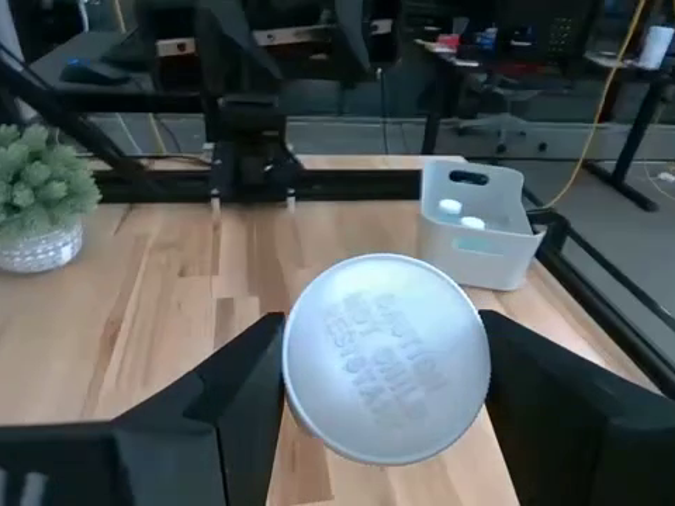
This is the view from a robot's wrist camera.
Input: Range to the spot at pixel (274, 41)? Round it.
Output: The spot at pixel (274, 41) sits about 0.31 m away.
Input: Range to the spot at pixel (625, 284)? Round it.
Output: The spot at pixel (625, 284) sits about 2.04 m away.
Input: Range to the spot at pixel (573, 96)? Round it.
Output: The spot at pixel (573, 96) sits about 3.47 m away.
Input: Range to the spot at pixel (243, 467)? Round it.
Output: The spot at pixel (243, 467) sits about 0.07 m away.
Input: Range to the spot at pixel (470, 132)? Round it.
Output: The spot at pixel (470, 132) sits about 3.51 m away.
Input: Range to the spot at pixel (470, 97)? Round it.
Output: The spot at pixel (470, 97) sits about 3.43 m away.
